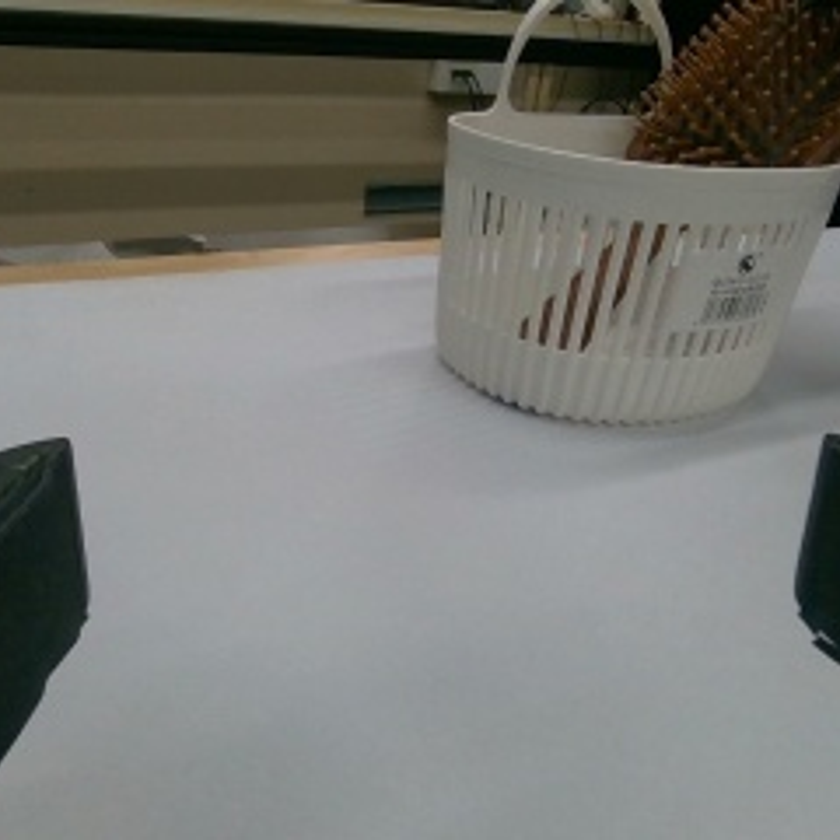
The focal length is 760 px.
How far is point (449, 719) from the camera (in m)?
0.17
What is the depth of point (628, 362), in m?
0.28
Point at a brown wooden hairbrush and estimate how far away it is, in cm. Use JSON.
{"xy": [768, 96], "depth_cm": 30.2}
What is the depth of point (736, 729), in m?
0.18
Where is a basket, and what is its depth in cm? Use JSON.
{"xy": [621, 264], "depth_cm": 26.3}
